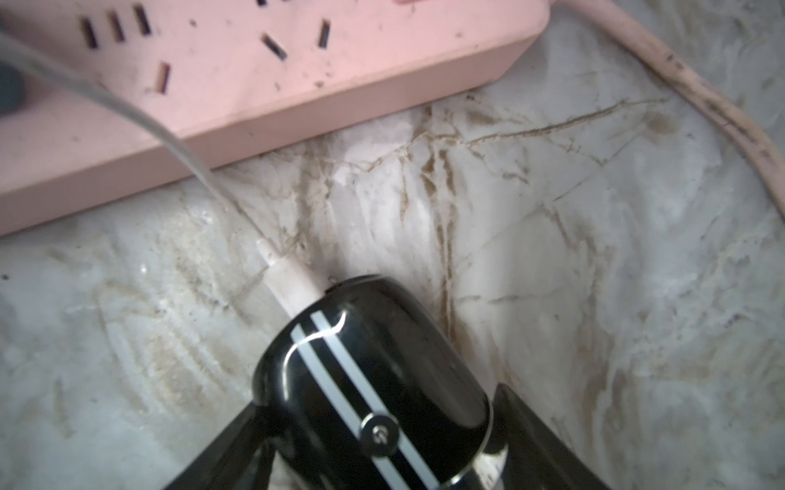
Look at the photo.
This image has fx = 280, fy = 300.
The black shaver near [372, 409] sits 3.0 cm from the gripper's fingertips.
